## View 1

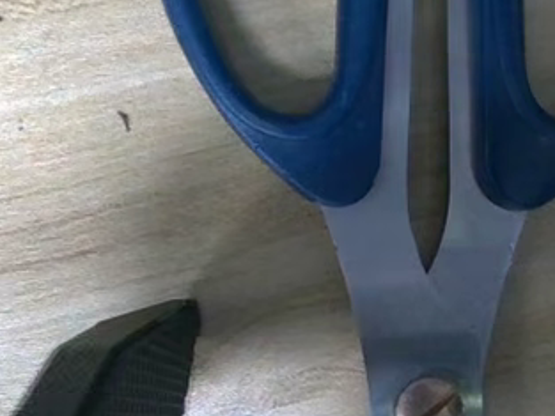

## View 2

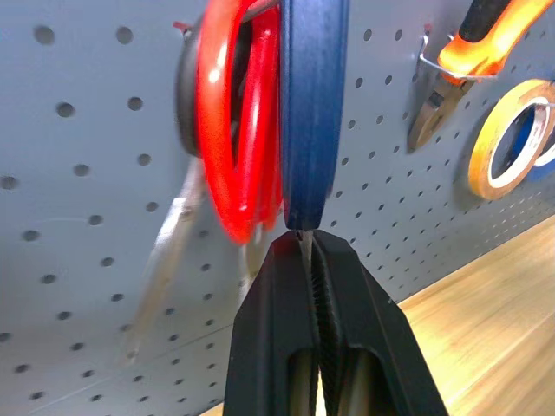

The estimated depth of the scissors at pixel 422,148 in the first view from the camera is 0.099 meters.
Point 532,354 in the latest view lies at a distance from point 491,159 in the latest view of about 0.202 meters.
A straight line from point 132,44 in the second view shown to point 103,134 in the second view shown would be 0.037 meters long.
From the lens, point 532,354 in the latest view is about 0.330 meters away.
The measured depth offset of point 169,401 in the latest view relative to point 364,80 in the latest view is 0.068 meters.
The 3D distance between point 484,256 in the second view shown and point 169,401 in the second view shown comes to 0.402 meters.
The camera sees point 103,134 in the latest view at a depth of 0.137 meters.
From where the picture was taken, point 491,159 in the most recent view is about 0.282 meters away.
